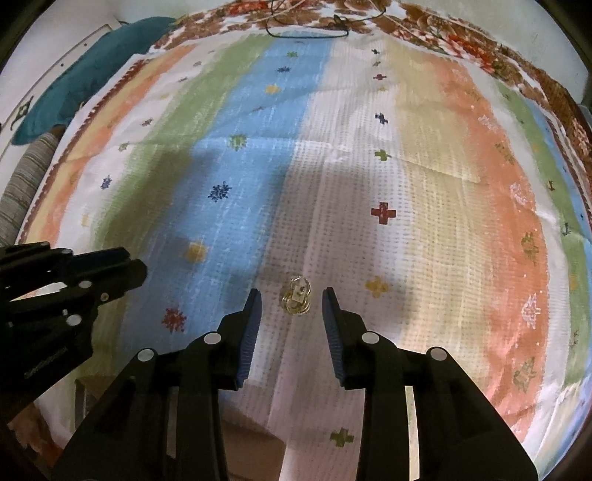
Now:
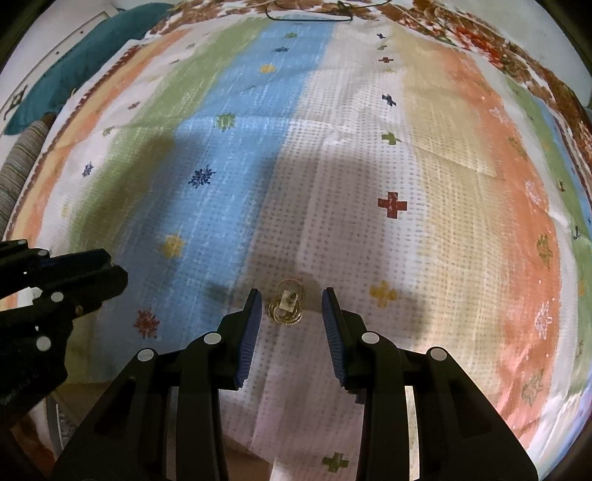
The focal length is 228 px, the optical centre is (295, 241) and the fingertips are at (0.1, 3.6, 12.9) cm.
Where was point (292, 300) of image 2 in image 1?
[301, 293]
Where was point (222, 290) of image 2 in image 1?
[243, 288]
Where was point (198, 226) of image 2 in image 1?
[219, 234]
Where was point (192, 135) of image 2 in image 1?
[208, 153]
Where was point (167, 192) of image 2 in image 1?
[188, 205]
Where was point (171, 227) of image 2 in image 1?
[194, 236]
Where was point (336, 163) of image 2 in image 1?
[335, 179]
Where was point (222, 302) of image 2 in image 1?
[243, 298]
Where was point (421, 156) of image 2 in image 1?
[409, 169]
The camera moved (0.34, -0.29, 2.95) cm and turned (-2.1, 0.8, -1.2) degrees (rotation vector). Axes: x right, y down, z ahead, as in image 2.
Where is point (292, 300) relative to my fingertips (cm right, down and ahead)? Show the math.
In image 1: (301, 293)
Lens distortion: small
With the camera's turn undone = (301, 293) rotated by (2.1, -0.8, 1.2) degrees = (297, 284)
Shift in y = 284 - 300 = -16 px
Pixels from centre = 284 - 241 = 43 px
Depth = (focal length * move down - pixels from centre * move ahead) / shift = (228 * (-0.29) - 43 * 2.95) / (-16) = (-66.12 - 126.85) / (-16) = -192.97 / (-16) = 12.1 cm
Right of the camera = (x - centre x) * depth / focal length = (292 - 295) * 12.1 / 228 = -0.2 cm
Down from the camera = (y - centre y) * depth / focal length = (300 - 241) * 12.1 / 228 = 3.1 cm
Offset = (right, down, depth) - fingertips = (-0.2, 3.1, 12.1) - (0.1, 3.6, 12.9) = (-0.3, -0.5, -0.8) cm
Between the fingers? yes
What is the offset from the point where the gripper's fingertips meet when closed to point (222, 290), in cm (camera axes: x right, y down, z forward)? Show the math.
In image 1: (243, 288)
Lens distortion: too large to triangulate
Depth ≈ 13.1 cm
Right of the camera ≈ -4.4 cm
Down from the camera ≈ 2.9 cm
Offset = (right, down, depth) - fingertips = (-4.4, 2.9, 13.1) - (0.1, 3.6, 12.9) = (-4.5, -0.7, 0.2) cm
Between the fingers? maybe
